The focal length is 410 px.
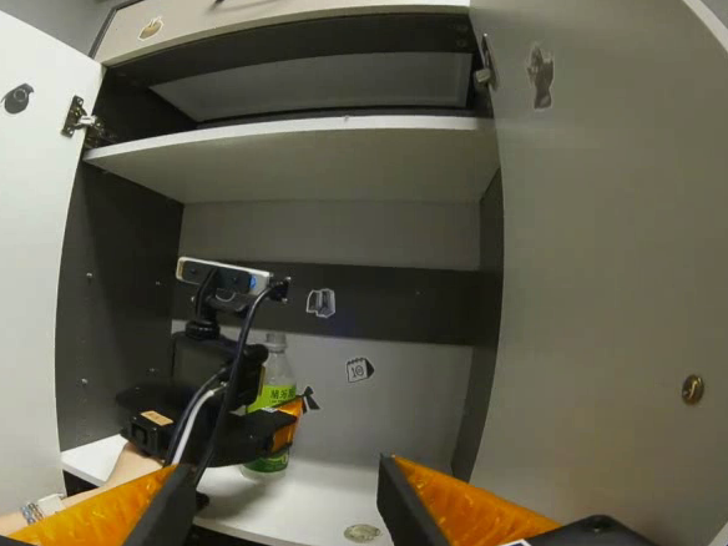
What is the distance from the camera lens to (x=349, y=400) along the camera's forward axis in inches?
21.63

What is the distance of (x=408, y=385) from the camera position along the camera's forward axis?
54.1 cm

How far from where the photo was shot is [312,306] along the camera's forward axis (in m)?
0.572

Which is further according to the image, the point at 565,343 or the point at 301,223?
the point at 301,223

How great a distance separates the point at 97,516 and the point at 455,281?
1.691ft

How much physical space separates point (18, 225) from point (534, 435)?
1.581ft

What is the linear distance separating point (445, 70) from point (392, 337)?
42.1 centimetres

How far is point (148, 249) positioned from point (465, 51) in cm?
53.9

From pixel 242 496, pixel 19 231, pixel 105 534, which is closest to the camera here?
pixel 105 534

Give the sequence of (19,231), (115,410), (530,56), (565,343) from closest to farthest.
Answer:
(565,343) → (530,56) → (19,231) → (115,410)

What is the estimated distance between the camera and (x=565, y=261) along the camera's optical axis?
0.177m

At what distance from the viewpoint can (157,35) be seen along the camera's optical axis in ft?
1.186

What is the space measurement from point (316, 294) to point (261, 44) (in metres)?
0.392

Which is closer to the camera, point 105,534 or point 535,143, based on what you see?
point 105,534

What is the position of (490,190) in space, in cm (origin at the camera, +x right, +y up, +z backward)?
(15.4, 11.1, -45.4)

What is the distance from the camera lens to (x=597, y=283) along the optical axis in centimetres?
14.0

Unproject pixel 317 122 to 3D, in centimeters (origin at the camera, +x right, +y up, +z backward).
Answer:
(-3.8, 15.9, -34.7)

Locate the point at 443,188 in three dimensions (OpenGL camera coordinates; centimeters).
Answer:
(10.5, 12.2, -50.2)

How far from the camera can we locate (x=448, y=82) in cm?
50.1

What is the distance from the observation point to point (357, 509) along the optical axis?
379mm

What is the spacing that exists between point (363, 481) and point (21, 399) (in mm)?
435

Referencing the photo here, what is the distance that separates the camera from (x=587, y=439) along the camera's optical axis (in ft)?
0.403

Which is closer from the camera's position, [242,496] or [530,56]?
[530,56]
